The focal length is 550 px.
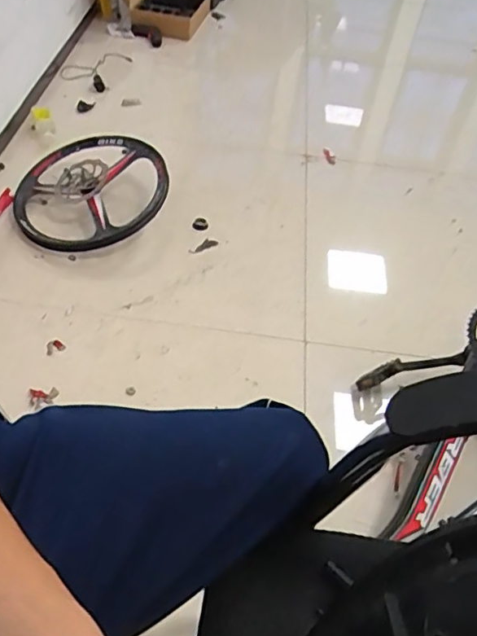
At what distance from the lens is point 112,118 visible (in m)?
1.89

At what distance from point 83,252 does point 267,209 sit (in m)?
0.56

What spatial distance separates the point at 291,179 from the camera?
5.868ft

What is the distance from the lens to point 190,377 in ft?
3.74

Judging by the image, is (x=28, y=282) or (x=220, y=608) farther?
(x=28, y=282)

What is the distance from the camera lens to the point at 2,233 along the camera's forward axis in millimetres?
1368

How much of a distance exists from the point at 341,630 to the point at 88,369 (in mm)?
844

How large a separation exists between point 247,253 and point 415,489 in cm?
76.6

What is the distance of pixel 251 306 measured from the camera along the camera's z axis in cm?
134.4

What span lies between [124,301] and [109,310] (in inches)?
1.97

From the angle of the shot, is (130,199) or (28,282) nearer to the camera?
(28,282)

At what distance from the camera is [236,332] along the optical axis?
126.7 cm

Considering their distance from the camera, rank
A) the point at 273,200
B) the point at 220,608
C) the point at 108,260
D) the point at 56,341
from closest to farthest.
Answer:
the point at 220,608, the point at 56,341, the point at 108,260, the point at 273,200

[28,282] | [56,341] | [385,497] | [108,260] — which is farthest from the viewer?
[108,260]

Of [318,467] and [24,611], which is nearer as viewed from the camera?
[24,611]

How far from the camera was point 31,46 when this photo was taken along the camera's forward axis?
5.676ft

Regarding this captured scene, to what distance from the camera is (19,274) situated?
1.31m

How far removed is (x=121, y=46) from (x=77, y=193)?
1063 mm

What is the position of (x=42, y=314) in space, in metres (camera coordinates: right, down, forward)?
(-0.443, -0.007, 1.231)

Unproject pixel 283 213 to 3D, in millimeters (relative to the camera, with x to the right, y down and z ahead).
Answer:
(127, -297, 1604)

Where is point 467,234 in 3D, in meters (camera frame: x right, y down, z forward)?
(0.679, -0.245, 1.696)

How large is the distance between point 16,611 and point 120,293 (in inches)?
41.60

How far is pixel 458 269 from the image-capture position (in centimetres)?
179.8
